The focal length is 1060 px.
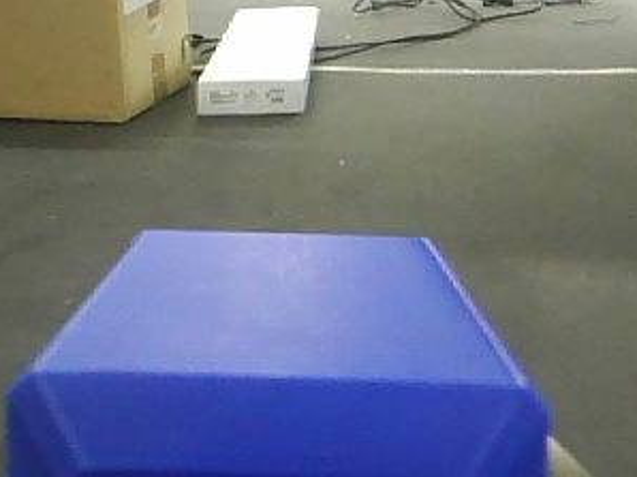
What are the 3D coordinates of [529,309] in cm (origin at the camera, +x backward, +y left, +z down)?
(-78.6, -15.4, 5.2)

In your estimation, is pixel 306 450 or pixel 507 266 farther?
pixel 507 266

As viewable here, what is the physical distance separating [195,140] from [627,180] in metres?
0.492

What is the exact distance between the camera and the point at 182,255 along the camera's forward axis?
0.142 metres

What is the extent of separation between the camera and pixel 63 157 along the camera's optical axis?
3.933ft

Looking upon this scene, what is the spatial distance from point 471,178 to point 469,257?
0.220 meters

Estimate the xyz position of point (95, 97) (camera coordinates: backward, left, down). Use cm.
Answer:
(-132.2, 28.1, -17.8)

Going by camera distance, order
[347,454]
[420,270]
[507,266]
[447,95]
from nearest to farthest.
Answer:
[347,454], [420,270], [507,266], [447,95]

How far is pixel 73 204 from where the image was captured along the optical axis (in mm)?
1034

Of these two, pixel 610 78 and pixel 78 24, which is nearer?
pixel 78 24

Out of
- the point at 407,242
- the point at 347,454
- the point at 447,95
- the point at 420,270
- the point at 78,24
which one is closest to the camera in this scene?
the point at 347,454

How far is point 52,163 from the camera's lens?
1.172m

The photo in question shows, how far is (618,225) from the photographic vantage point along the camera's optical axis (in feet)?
3.102

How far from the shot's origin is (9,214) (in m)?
1.011

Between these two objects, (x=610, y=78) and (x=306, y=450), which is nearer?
(x=306, y=450)

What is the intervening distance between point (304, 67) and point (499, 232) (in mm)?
542

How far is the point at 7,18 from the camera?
1301mm

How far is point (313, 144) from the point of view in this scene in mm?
1223

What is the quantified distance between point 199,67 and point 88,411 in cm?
157.7

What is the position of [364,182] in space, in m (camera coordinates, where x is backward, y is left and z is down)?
(-1.081, -0.047, -0.057)

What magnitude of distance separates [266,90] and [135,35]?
7.06 inches

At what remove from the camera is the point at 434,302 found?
0.114 meters

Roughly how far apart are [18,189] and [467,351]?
103.7 centimetres
